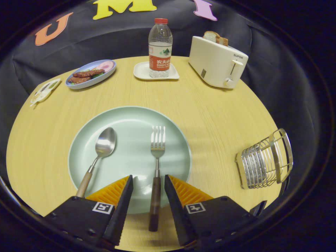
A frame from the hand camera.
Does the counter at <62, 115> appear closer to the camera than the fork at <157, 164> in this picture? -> no
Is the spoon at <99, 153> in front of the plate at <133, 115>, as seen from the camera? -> yes
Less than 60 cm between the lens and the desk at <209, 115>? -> yes
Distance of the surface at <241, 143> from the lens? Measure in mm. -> 225 mm
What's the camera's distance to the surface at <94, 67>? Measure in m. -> 0.341 m
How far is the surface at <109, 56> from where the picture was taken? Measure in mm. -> 447 mm
